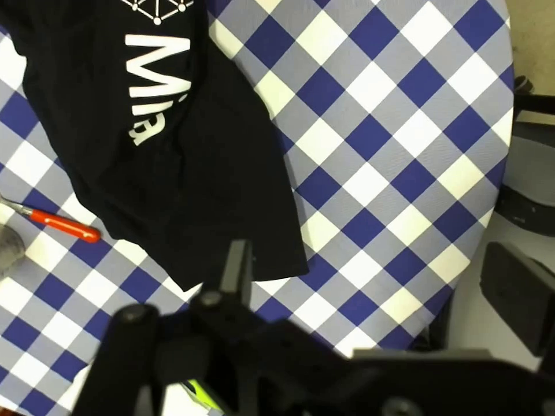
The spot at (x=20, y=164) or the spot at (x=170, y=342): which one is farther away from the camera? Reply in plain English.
Between the spot at (x=170, y=342) and the spot at (x=20, y=164), the one that lies farther from the camera is the spot at (x=20, y=164).
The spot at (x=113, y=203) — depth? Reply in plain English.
The z-distance from the camera to the spot at (x=113, y=203) is 0.519 m.
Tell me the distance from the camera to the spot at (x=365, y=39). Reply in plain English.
The spot at (x=365, y=39) is at a depth of 0.487 m.
